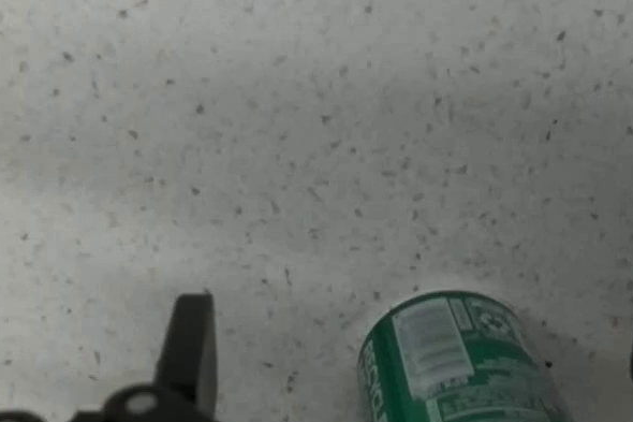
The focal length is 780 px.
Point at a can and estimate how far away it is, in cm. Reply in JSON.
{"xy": [474, 402], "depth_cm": 19.9}
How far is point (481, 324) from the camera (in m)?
0.230
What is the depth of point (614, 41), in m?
0.217
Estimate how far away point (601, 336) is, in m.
0.260
